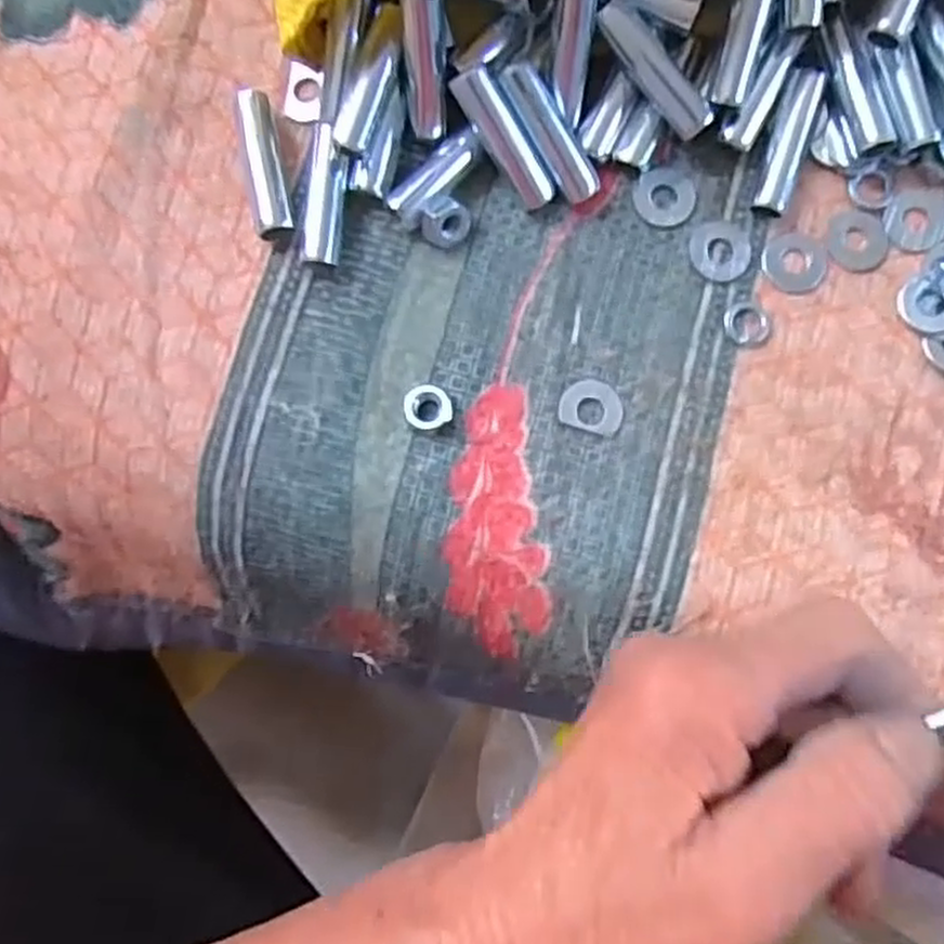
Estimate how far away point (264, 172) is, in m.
0.246
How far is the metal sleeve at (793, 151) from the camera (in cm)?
25.6
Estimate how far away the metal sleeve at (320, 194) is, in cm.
25.0
